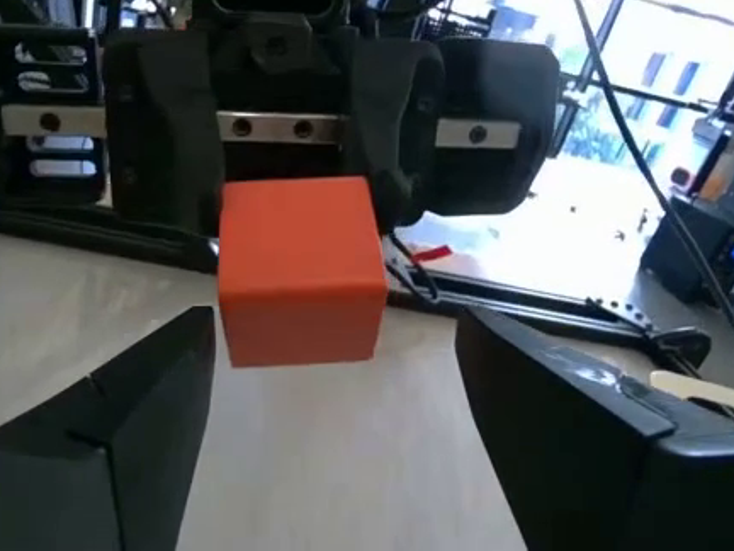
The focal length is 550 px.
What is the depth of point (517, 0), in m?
4.065
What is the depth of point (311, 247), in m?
0.102
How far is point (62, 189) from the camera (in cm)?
19.1
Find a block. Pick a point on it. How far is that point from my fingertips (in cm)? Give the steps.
Where the fingertips would meet: pixel (351, 334), depth ~ 10.9 cm
Block: pixel (303, 284), depth ~ 9.7 cm
Ahead = object depth - fingertip depth = 9.7 - 10.9 = -1.2 cm
Right of the fingertips ~ -1.0 cm
Down from the fingertips ~ -1.1 cm
Total distance = sqrt(ahead**2 + right**2 + down**2) = sqrt((-1.2)**2 + (-1.0)**2 + (-1.1)**2) = 1.9 cm
